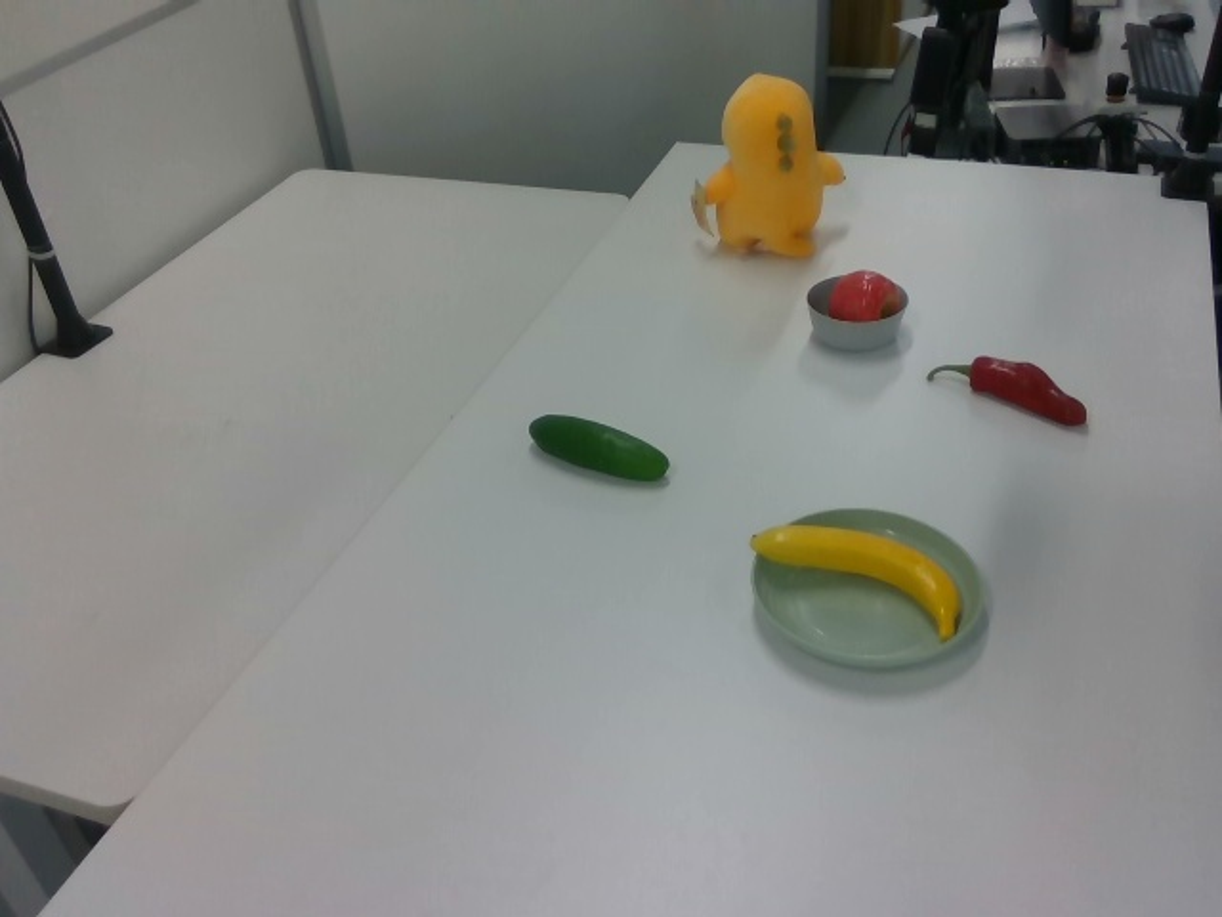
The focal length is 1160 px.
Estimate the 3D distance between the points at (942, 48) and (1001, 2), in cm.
7.0
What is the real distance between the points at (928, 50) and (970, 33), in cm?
7.8
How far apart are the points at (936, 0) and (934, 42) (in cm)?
4.2
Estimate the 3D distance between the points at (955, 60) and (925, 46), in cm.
4.8
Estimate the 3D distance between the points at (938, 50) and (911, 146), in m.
0.087
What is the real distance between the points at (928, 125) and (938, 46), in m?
0.066
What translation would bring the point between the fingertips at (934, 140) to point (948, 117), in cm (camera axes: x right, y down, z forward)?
2.0, -2.8, 2.8
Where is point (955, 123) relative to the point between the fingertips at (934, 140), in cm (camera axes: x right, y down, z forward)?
2.7, -2.3, 2.7
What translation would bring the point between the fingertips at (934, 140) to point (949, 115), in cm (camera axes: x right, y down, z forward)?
2.1, -3.0, 2.6
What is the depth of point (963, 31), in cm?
95.1
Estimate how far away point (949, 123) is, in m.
1.051
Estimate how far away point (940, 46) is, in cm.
91.8
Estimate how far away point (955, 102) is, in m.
1.041
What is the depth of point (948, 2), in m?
0.929
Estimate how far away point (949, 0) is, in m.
0.928
